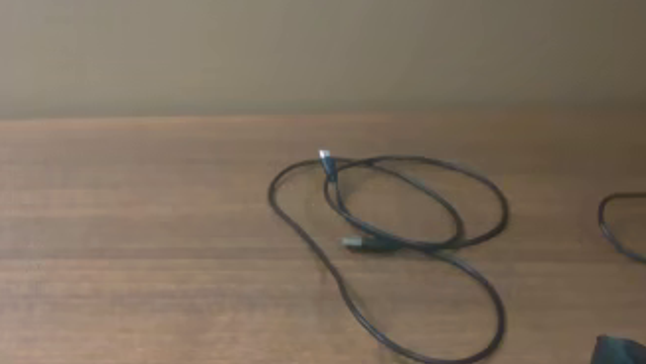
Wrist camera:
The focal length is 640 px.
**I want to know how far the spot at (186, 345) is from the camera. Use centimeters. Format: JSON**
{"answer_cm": 36.0}

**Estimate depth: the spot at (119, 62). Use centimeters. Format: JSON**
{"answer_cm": 61.0}

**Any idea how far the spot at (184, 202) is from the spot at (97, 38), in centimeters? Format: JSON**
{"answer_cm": 21.8}

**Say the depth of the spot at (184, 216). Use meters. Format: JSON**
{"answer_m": 0.471}

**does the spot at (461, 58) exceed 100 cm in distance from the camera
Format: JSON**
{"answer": false}

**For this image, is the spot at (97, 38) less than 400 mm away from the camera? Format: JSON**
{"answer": false}

